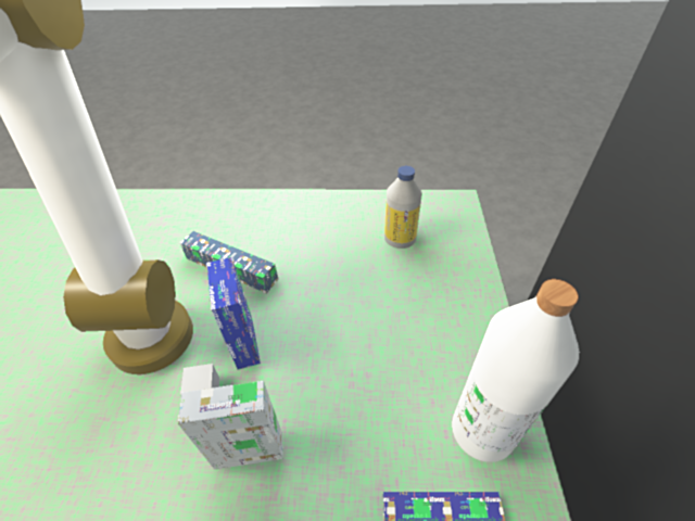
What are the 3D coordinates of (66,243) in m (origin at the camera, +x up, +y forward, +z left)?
(0.021, 0.532, 0.357)

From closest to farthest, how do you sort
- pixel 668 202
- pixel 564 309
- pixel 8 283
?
1. pixel 564 309
2. pixel 668 202
3. pixel 8 283

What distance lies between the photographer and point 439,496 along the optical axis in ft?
1.724

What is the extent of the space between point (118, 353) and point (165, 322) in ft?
0.325

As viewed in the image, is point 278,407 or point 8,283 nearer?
point 278,407

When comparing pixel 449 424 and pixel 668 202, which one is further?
pixel 668 202

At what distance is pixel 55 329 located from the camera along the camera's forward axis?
2.398ft

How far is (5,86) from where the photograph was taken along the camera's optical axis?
0.420 meters

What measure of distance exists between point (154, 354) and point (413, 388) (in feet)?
1.328

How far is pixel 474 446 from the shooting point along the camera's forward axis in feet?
1.801

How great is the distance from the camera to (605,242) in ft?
2.846

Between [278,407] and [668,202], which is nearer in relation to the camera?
[278,407]

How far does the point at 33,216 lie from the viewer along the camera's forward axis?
944mm

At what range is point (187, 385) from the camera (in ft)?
1.989

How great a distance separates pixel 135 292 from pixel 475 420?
0.476 metres

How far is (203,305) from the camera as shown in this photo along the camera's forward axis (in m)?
0.759

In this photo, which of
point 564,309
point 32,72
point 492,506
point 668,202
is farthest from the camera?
point 668,202

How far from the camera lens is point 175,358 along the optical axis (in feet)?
2.216

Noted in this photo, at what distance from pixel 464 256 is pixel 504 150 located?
1.723 m

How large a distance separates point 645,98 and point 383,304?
596 millimetres

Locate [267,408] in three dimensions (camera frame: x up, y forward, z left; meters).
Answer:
(-0.174, 0.489, 0.093)

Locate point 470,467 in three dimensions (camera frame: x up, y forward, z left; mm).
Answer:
(-278, 562, -166)

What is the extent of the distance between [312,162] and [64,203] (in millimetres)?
1847
